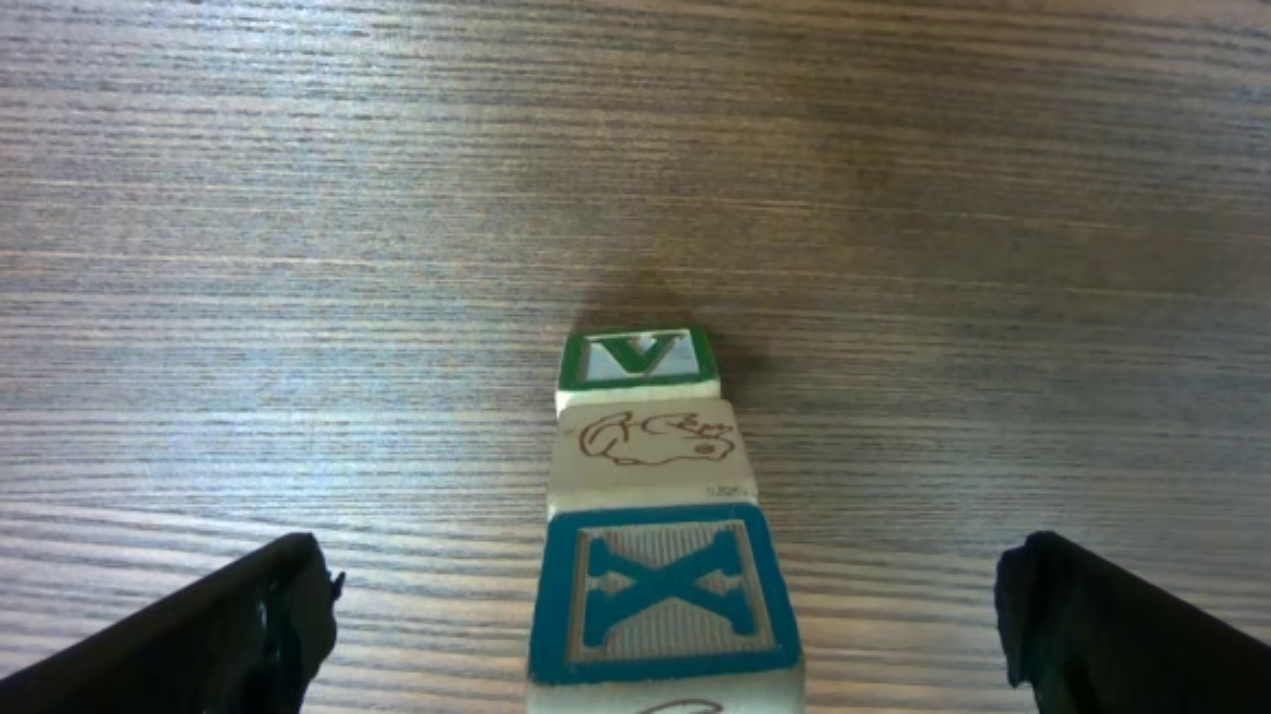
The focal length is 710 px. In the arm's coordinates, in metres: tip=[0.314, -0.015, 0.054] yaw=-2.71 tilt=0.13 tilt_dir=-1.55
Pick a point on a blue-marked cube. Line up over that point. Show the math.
Blue-marked cube: pixel (662, 612)
Spot straight below the gripper: (669, 572)
Gap right in the picture ≈ -0.002 m
Gap up in the picture ≈ 0.006 m (measured in the arm's xy plane; from this camera angle, the point appears below the landing spot)
Picture right, in the arm's axes = (cos(yaw), sin(yaw)) = (cos(-2.71), sin(-2.71)) = (-0.908, -0.418)
Picture up, in the arm's axes = (-sin(yaw), cos(yaw)) = (0.418, -0.908)
Move = gap right × picture right + gap up × picture up = -0.002 × (-0.908, -0.418) + 0.006 × (0.418, -0.908) = (0.004, -0.005) m
New position = tip + move = (0.314, -0.015) + (0.004, -0.005) = (0.318, -0.020) m
Length of the move = √(0.004² + (-0.005)²) = 0.006 m
Lined up before the move (within 0.02 m)? 0.006 < 0.02, so yes
